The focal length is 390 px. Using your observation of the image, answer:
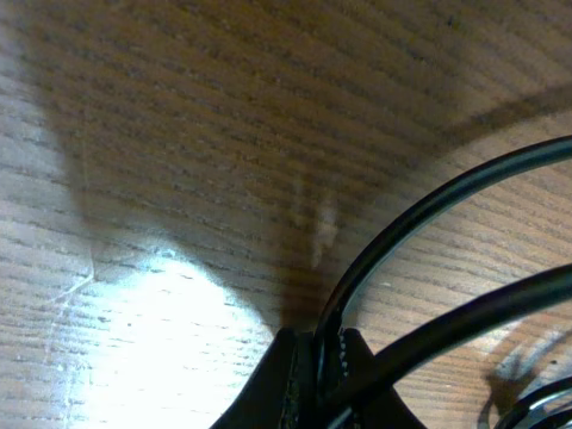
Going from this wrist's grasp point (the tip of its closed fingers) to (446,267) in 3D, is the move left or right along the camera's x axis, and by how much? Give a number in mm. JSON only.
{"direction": "right", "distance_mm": 32}

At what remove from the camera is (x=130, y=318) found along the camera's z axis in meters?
0.087

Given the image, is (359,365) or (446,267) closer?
(359,365)

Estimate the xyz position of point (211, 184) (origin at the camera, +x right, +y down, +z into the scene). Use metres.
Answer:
(-0.013, -0.006, 0.072)

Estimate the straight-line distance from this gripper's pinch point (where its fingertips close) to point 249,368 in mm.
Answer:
20

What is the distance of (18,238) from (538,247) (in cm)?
11.5

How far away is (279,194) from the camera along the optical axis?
76mm

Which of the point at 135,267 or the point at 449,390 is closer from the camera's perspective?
the point at 135,267

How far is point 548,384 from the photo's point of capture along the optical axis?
136mm

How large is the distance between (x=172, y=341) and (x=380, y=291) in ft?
0.167

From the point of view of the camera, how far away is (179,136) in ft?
0.219

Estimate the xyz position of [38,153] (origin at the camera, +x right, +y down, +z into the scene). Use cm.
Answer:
(-3.9, -1.0, 6.5)

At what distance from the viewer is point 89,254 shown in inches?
3.02

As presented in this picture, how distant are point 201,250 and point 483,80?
63 millimetres

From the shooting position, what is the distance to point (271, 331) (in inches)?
3.79

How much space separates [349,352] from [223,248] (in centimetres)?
3.3

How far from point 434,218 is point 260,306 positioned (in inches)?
1.75

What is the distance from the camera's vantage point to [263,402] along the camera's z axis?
2.39 inches

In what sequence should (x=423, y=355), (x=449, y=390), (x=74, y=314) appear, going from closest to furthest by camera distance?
(x=423, y=355) → (x=74, y=314) → (x=449, y=390)

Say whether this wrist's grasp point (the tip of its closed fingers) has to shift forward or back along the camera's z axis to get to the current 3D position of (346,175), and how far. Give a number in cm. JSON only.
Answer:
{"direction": "back", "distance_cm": 2.0}

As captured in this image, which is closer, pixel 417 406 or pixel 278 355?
pixel 278 355

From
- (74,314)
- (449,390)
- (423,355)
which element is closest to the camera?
(423,355)

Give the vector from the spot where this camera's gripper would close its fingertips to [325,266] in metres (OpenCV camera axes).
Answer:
(0.001, -0.022, -0.008)

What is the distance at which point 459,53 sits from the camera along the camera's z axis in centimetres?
6.5

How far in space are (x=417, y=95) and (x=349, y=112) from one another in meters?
0.013

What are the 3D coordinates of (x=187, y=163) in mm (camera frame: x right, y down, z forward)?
(-17, -9, 69)

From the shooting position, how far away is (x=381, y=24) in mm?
61
